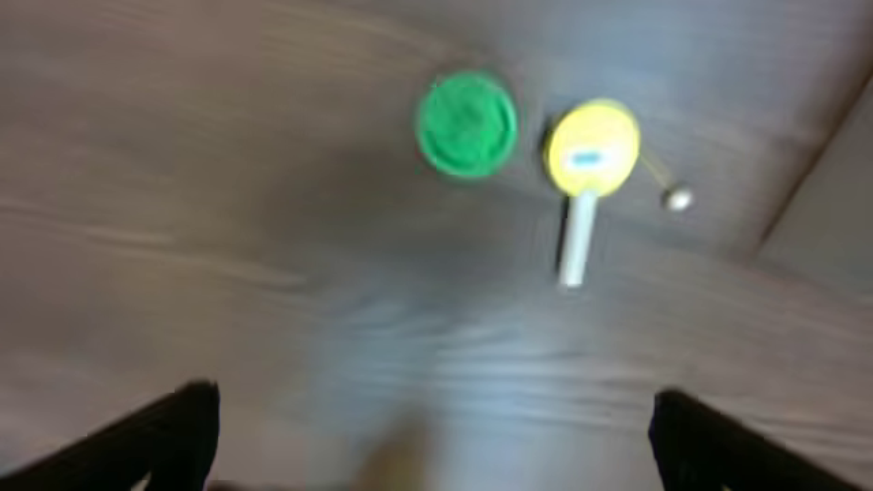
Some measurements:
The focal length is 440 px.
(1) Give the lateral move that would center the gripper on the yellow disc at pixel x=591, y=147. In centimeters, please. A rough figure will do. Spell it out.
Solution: right eight centimetres
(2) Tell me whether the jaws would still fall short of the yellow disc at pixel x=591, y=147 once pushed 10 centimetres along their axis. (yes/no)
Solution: yes
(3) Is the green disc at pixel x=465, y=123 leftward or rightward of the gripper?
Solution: right
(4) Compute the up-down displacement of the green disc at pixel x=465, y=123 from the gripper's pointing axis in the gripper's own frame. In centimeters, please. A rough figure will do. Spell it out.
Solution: up three centimetres
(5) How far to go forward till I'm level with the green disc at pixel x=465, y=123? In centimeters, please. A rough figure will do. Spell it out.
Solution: eighteen centimetres
